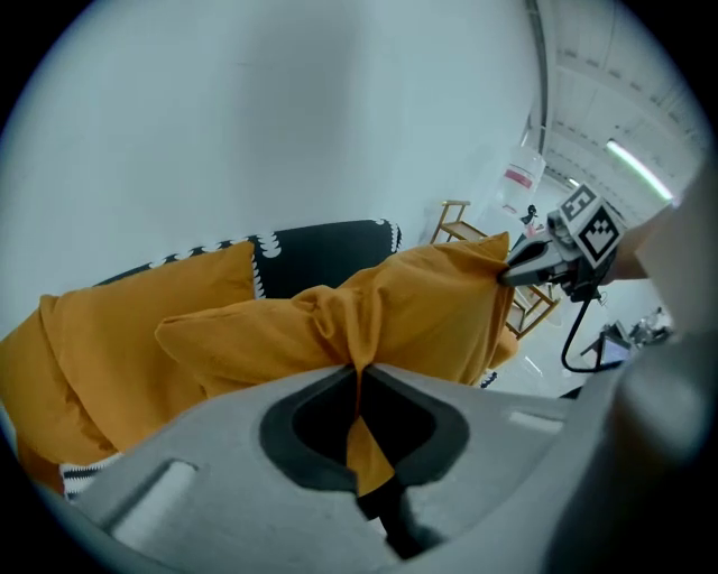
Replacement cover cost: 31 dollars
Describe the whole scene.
A gripper in the foreground pinches a mustard-orange piece of fabric that looks like a cushion or its cover, while a second gripper holds its far corner on the right. Another orange cushion and a black one with white trim rest against a plain pale wall. A wooden rack and a ceiling with a bright strip light are visible in the background on the right.
Of the surface at <300, 286> and the surface at <427, 220>, which has the smaller depth? Use a full sentence.
In the comparison between the surface at <300, 286> and the surface at <427, 220>, the closer to the camera is the surface at <300, 286>.
For this image, is the camera closer to the surface at <379, 219> or not, when compared with the surface at <355, 135>? (Y/N)
N
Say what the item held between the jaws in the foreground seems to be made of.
Soft woven fabric
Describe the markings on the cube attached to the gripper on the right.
Black-and-white square marker patterns
So which is further, the orange cloth at <357, 371> or the surface at <396, 174>? Use a full sentence.
Comparing the surface at <396, 174> and the orange cloth at <357, 371>, the more distant object is the surface at <396, 174>.
Along the viewing direction, how far away is the surface at <309, 286> (centimetres)? Use a full sentence.
In this image, the depth of the surface at <309, 286> is roughly 48.2 centimeters.
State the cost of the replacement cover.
31 dollars
